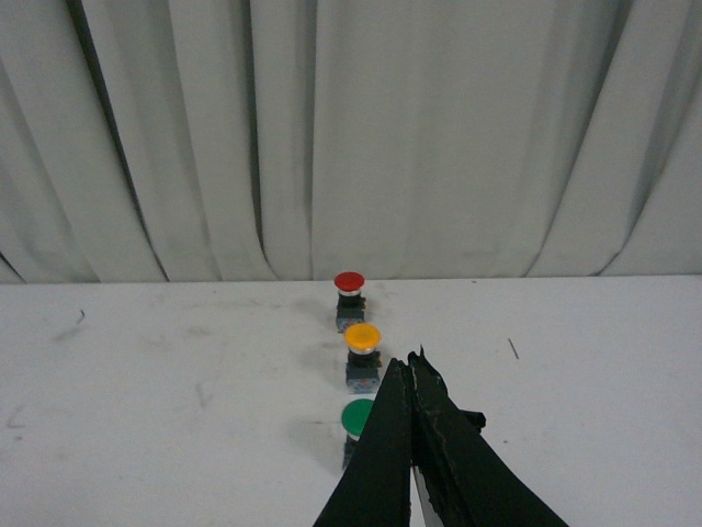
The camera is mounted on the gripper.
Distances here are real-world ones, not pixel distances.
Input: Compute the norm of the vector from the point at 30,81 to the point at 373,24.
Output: Roughly 39.4 cm.
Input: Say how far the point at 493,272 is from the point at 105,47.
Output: Around 57.6 cm, point to point.
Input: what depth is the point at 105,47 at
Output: Maybe 47.0 cm.
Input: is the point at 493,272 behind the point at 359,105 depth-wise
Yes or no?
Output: yes
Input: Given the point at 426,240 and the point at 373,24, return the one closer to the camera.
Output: The point at 373,24, by the look of it.
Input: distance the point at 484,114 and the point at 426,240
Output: approx 18.7 cm
